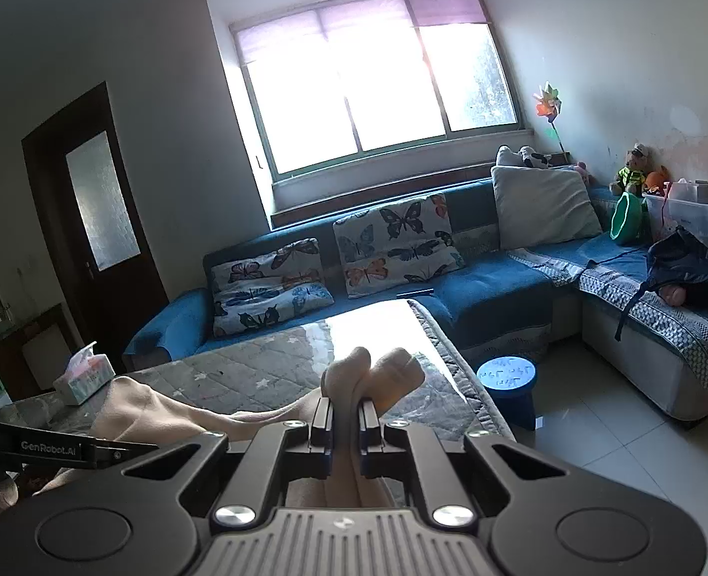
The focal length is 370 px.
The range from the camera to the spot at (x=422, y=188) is two hundred thirty-five centimetres.
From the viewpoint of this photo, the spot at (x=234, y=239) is two hundred eleven centimetres away.
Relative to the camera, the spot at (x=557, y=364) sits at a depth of one hundred thirty-six centimetres.
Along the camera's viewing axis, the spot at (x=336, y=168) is two hundred fifty-nine centimetres out.
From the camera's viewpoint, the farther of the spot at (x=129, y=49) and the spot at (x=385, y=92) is the spot at (x=385, y=92).
